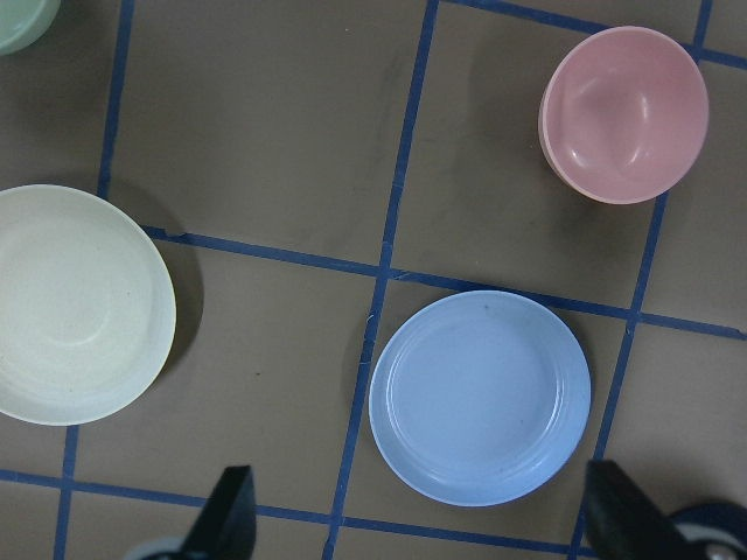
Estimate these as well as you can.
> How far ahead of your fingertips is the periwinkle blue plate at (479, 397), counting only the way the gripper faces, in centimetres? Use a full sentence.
Ignoring sideways offset, the periwinkle blue plate at (479, 397) is ahead of the fingertips along the gripper's axis by 33.9 centimetres.
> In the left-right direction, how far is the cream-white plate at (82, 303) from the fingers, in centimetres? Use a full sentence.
The sideways correction needed to align the end effector with the cream-white plate at (82, 303) is 26.5 centimetres to the left.
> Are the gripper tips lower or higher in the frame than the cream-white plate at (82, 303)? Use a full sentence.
In the frame, the gripper tips appear lower than the cream-white plate at (82, 303).
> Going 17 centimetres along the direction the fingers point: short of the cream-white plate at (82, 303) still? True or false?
True
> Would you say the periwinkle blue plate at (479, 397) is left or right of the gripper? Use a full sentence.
Relative to the end effector, the periwinkle blue plate at (479, 397) falls on the right.
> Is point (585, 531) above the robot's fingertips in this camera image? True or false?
False.
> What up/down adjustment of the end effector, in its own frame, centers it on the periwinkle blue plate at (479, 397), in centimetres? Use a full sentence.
The up/down offset of the periwinkle blue plate at (479, 397) from the tool axis, in the tool frame, is 9.0 centimetres down.
